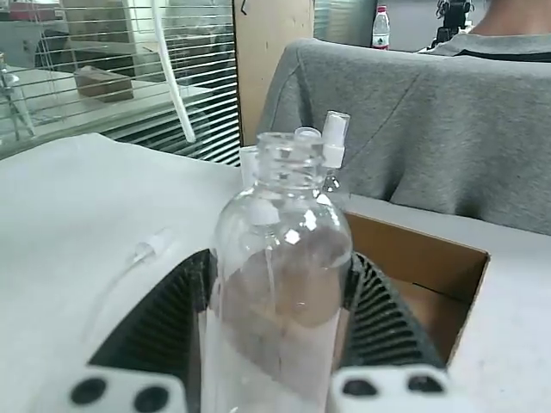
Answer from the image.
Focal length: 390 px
Prompt: Distance of point (502, 280) from the lens?
Response: The depth is 0.348 metres.

Prompt: what is distance between point (459, 208) and point (386, 93)
Response: 0.162 metres or so.

Prompt: Which is the closer of the two, point (473, 77) or point (507, 372)?
Response: Closer: point (507, 372)

Prompt: Can you measure point (215, 164) to point (473, 77)?
Response: About 0.361 metres apart.

Prompt: what is distance of point (386, 93) to the camera
Response: Point (386, 93) sits about 0.414 metres away.

Prompt: Q: distance between point (502, 280) and point (507, 372)?
Response: I get 0.108 metres.

Prompt: How far into the scene is point (215, 164), counting from the camera?
Response: I'd estimate 0.584 metres.

Prompt: From where this photo was taken, how far away is point (459, 208)?
Response: 0.457 metres, roughly.

